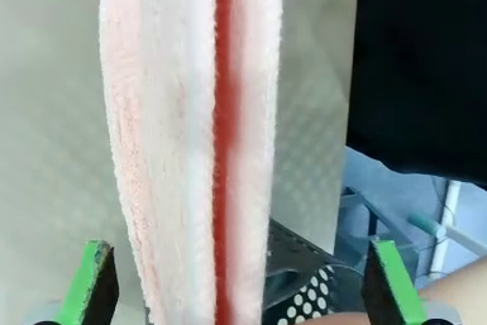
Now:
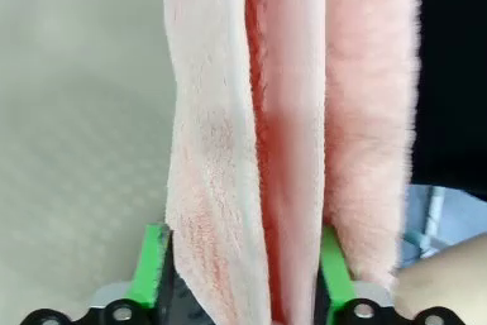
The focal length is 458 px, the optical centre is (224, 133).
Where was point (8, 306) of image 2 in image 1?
[11, 292]
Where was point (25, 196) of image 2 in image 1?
[31, 179]
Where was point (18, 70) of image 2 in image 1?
[25, 47]
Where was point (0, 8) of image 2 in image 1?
out of view
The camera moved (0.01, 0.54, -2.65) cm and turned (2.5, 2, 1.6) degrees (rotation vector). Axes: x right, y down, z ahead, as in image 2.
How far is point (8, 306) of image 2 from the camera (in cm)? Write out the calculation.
In image 1: (11, 292)
Lens distortion: too large to triangulate
Depth by eye ~ 51.0 cm
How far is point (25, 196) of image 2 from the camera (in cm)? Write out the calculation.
In image 1: (31, 179)
Lens distortion: too large to triangulate
Depth by eye ~ 49.8 cm
